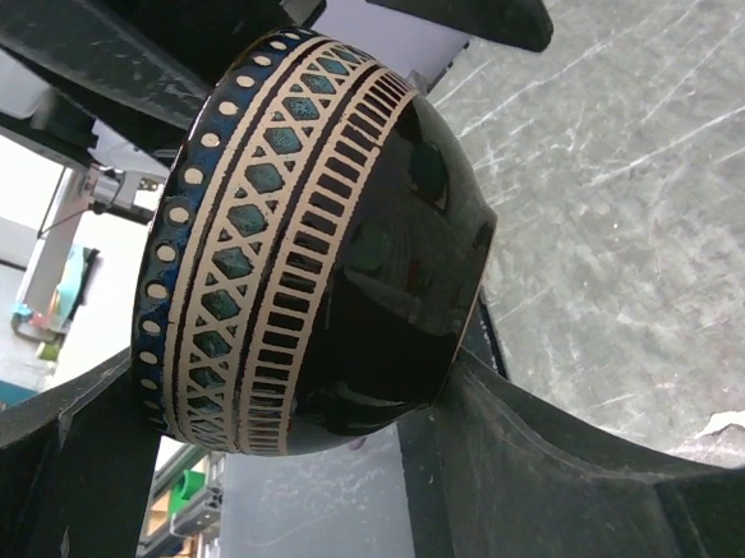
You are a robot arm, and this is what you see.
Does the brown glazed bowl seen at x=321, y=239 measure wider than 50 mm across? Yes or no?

yes

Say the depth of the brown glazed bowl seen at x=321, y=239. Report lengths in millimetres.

102 mm

